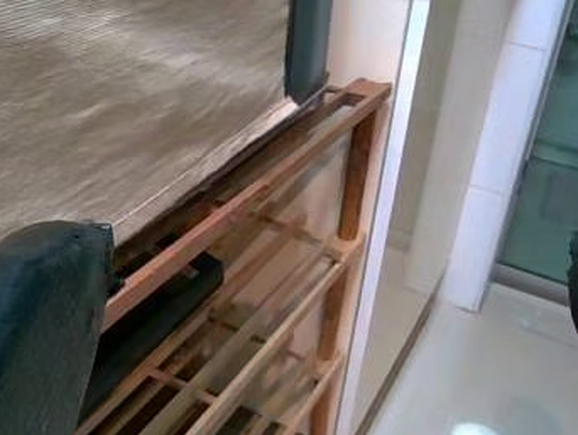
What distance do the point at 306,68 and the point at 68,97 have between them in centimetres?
26.5

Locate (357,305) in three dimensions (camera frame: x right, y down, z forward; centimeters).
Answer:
(8.2, 10.4, 82.2)

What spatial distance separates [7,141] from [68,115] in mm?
33

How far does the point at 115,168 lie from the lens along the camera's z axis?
34.2cm

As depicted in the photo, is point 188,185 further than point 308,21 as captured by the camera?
No

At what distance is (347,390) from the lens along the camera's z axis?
88.9 centimetres

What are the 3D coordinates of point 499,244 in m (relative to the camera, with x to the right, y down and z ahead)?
(0.368, 0.046, 1.190)

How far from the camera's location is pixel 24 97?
273 mm

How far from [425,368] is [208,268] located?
630mm

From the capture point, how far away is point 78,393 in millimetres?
92

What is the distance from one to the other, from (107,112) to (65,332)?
0.255 m

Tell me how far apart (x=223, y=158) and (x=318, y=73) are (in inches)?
6.25

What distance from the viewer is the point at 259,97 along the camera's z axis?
45.9 centimetres

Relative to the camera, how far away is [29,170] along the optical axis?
289mm

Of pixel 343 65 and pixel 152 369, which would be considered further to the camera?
pixel 343 65

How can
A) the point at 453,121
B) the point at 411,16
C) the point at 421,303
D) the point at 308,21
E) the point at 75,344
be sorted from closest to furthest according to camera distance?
the point at 75,344 < the point at 308,21 < the point at 411,16 < the point at 453,121 < the point at 421,303

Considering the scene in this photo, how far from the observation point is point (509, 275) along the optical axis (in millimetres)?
1345

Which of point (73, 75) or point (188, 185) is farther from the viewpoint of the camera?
point (188, 185)

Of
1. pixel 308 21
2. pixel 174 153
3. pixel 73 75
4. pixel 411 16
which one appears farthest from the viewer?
pixel 411 16

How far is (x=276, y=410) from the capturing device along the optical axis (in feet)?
2.622

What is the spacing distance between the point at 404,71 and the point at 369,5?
0.074 m

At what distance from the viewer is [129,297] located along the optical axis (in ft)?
1.215

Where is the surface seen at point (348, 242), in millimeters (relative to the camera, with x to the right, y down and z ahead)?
(67, 27, 761)
